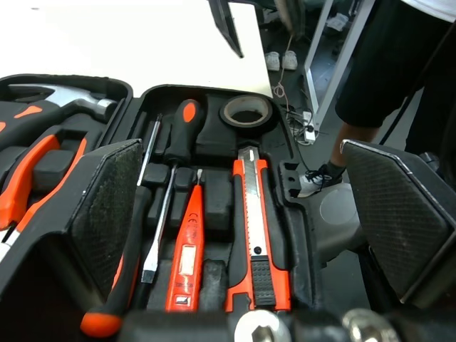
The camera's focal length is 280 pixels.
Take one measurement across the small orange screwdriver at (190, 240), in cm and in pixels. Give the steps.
Physical span ≈ 1.7 cm
Edges: (177, 239), (204, 242)
Apparent span = √((204 - 177)² + (242 - 239)²) = 27 px
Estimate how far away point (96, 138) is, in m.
0.229
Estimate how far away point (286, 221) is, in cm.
18.9
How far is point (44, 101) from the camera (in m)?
0.256
